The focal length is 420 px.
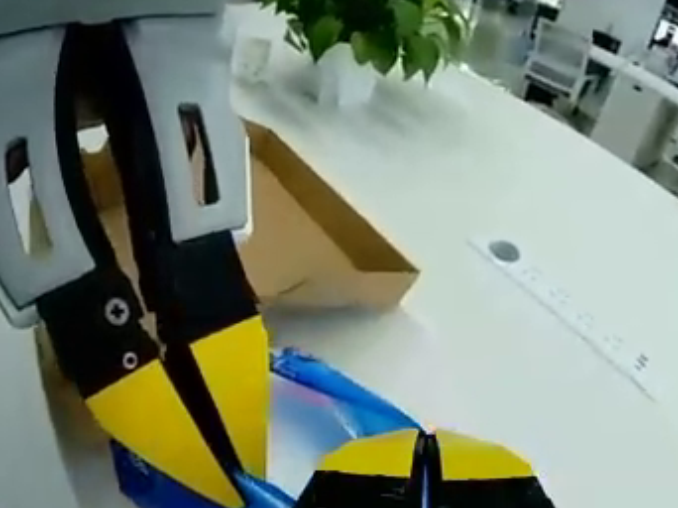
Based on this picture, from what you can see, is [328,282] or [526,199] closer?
[328,282]

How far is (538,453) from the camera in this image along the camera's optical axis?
28.4 centimetres

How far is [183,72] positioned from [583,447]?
1.229 ft

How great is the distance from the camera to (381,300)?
1.185 ft

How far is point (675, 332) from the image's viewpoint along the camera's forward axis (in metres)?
0.394

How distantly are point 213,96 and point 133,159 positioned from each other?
0.086 feet

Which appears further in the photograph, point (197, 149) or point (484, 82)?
point (484, 82)

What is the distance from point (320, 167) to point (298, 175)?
99mm

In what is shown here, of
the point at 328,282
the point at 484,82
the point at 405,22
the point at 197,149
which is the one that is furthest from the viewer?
the point at 484,82

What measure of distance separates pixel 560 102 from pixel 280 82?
9.282 ft

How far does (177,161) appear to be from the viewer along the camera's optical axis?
94 millimetres

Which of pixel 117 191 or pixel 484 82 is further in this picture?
pixel 484 82

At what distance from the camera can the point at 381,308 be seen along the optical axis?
0.392 m

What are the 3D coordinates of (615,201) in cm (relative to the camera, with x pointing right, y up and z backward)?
(49.3, 9.3, -63.1)

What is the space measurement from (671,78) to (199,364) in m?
5.535

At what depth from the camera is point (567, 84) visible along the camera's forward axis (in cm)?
261.7

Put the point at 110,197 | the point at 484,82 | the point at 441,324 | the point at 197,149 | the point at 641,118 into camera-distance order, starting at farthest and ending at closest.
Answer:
1. the point at 641,118
2. the point at 484,82
3. the point at 110,197
4. the point at 441,324
5. the point at 197,149

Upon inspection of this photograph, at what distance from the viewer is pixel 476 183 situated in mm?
598

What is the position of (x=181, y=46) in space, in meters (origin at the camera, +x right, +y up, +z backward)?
(-0.042, 0.051, -0.092)

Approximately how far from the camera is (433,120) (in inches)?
30.17

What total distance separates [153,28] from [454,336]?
35.3cm

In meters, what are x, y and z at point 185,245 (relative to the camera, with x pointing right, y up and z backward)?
(-0.036, 0.002, -0.094)

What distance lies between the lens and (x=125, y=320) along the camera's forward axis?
0.278 feet
